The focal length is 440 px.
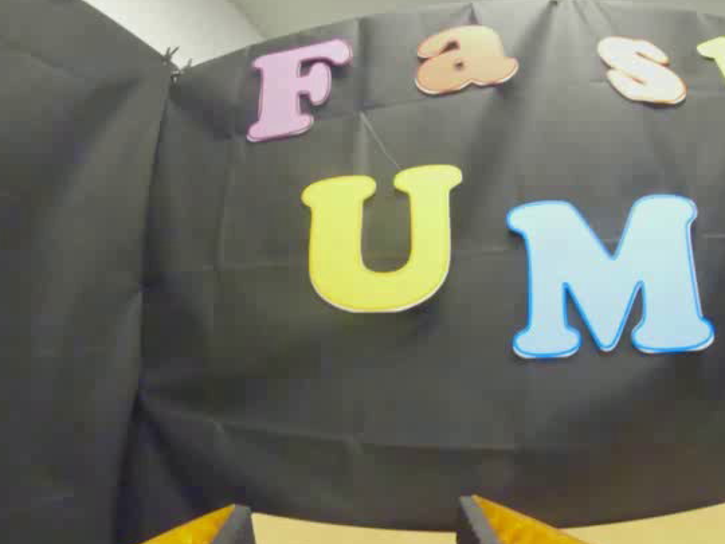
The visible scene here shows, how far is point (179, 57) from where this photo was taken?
1.673 metres

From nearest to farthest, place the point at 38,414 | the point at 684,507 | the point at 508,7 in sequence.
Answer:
the point at 684,507, the point at 38,414, the point at 508,7

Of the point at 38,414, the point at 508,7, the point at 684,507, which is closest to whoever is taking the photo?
the point at 684,507

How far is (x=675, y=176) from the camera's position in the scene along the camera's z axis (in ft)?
2.422

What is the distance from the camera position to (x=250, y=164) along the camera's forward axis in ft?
3.745

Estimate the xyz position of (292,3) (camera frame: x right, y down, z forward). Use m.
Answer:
(-0.459, -2.108, 2.377)

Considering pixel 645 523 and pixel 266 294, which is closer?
pixel 645 523

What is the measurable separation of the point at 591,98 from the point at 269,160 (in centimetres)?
85.6

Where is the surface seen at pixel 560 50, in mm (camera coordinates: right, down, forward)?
(525, -688, 921)

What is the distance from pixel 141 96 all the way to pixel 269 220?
2.815ft

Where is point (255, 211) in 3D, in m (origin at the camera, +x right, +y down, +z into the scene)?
(-0.276, -0.182, 1.085)

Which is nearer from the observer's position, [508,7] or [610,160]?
[610,160]

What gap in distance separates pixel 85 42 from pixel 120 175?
0.600m

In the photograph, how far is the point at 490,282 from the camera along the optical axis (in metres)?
0.839

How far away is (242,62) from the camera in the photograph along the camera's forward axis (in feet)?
4.296

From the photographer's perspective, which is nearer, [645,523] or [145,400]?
[645,523]

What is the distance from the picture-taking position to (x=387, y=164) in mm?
1005

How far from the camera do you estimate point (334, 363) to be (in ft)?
2.959

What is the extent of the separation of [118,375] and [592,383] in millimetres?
1172

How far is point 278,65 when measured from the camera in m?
1.249

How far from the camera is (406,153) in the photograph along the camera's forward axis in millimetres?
997

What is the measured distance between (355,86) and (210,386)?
99.1 centimetres

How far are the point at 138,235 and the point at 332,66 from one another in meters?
0.837
